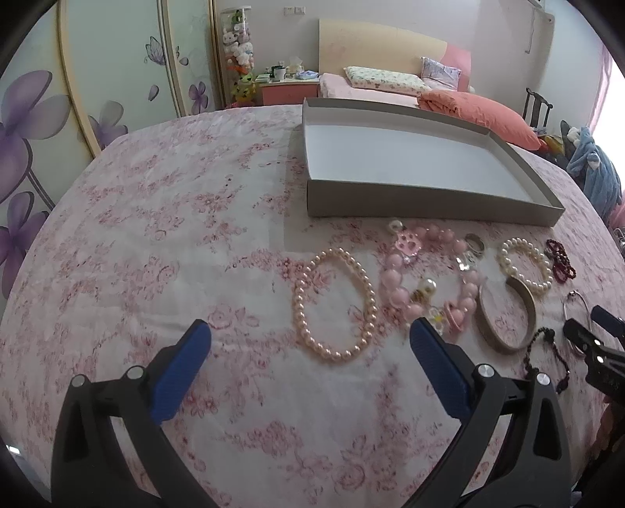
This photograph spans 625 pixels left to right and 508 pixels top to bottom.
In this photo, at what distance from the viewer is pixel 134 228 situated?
176 millimetres

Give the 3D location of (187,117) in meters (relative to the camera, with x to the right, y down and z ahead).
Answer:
(-0.226, -0.250, 0.343)

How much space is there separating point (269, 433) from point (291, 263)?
105 millimetres

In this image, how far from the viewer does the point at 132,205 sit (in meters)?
0.196

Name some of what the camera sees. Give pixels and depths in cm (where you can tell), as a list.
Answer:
- pink bead bracelet (399, 289)
- pink pearl bracelet (334, 309)
- silver cuff (524, 313)
- bed (481, 110): 84.9 cm

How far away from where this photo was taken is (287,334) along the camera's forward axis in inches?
5.04

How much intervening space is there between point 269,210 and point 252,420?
0.149 metres

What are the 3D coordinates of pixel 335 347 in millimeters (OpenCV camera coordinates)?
(13, 50, 124)

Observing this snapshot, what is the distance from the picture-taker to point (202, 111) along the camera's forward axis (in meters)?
1.423

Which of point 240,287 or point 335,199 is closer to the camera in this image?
point 240,287

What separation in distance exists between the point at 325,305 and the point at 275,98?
1.939 metres

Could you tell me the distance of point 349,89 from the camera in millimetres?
1355

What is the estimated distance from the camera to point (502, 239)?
17.6 centimetres

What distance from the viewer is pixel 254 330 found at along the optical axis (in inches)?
5.05

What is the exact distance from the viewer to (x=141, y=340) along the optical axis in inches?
4.62

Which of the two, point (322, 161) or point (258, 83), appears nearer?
point (322, 161)

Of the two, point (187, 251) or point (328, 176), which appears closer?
point (187, 251)

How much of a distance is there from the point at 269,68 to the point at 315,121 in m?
1.963
